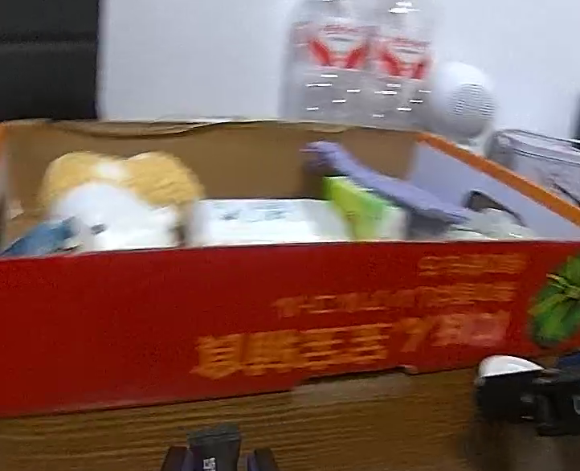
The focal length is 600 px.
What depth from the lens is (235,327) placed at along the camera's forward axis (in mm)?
225

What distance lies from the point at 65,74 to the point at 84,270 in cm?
26.6

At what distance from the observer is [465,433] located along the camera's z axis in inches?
9.42

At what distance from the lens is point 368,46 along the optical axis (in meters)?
0.534

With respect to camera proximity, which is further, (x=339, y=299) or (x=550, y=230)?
(x=550, y=230)

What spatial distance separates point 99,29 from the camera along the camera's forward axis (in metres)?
0.401

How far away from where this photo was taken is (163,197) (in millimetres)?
352

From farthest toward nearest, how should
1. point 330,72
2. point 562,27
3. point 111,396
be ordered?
point 562,27 → point 330,72 → point 111,396

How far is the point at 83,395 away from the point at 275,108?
1.389ft

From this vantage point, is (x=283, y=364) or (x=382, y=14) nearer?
(x=283, y=364)

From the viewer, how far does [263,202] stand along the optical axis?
0.339 metres

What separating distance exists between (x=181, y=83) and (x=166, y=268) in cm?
38.4

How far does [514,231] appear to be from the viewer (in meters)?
0.315

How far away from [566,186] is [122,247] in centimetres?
53.0

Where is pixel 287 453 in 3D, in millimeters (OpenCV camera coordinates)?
(0, 81, 215)

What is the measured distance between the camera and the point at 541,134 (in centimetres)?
68.7

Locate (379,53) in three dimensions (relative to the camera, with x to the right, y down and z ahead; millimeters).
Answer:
(85, -170, 537)

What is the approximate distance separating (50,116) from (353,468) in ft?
1.092

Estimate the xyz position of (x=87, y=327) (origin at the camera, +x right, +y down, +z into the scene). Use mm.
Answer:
(-72, 32, 202)

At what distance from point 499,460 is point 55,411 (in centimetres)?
18.1

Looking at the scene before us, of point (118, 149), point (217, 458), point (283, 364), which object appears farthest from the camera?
point (118, 149)

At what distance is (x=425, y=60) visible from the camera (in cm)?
54.6

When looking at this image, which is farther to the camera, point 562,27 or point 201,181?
point 562,27
